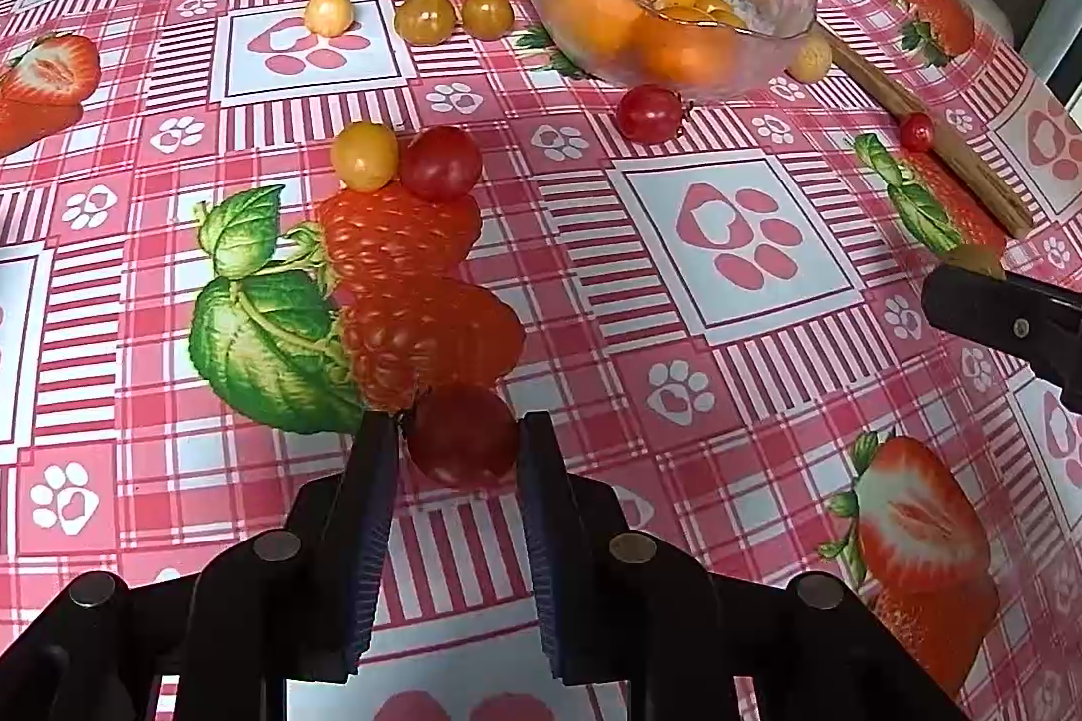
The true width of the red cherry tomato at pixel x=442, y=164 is 2 cm.
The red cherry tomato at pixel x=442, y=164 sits 17 cm from the camera.
